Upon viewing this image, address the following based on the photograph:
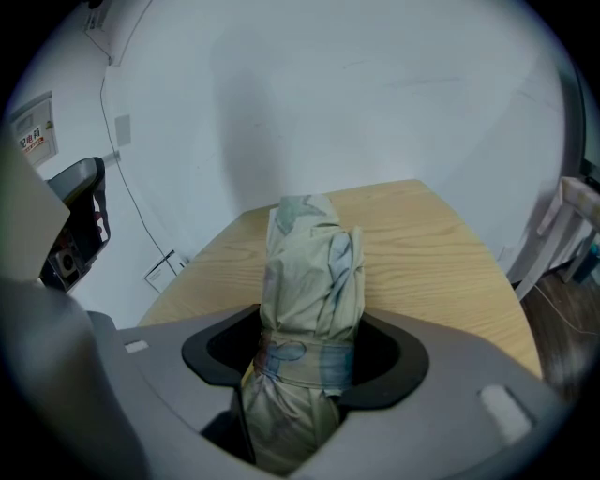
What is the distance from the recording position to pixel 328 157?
1.087ft

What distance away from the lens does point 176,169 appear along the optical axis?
1.629 feet

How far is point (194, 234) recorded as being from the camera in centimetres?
77.6

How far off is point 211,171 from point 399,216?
1.986 feet

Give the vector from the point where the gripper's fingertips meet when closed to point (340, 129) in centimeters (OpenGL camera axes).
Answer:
(10.0, 30.4, -17.4)

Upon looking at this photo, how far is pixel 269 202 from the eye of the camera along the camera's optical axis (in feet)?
1.55

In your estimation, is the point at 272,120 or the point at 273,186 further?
the point at 273,186

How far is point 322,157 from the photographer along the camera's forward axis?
33.6 cm

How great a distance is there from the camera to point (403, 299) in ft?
0.36

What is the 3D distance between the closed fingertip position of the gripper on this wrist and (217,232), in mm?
715

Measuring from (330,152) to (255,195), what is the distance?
28.6 cm

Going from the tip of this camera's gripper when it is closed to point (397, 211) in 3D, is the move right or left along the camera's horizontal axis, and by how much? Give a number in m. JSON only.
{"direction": "right", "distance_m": 0.170}

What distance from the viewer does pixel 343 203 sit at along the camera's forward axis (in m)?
0.30

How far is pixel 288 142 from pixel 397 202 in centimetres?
30.4

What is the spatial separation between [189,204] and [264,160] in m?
0.53

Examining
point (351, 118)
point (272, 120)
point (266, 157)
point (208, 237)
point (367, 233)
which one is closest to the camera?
point (367, 233)

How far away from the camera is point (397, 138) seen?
0.817 ft

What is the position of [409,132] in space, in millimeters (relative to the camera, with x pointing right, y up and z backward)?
(245, 235, -230)

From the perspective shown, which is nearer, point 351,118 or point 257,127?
point 351,118

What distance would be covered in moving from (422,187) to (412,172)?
0.217ft

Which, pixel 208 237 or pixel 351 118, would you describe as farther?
pixel 208 237

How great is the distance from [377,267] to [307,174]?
317 millimetres

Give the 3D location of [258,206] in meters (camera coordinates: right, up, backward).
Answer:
(-0.157, 0.108, -0.498)

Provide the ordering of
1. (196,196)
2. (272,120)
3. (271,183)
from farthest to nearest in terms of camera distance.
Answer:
(196,196) > (271,183) > (272,120)

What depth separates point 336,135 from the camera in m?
0.29

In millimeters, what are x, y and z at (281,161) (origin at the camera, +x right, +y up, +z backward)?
(-55, 212, -374)
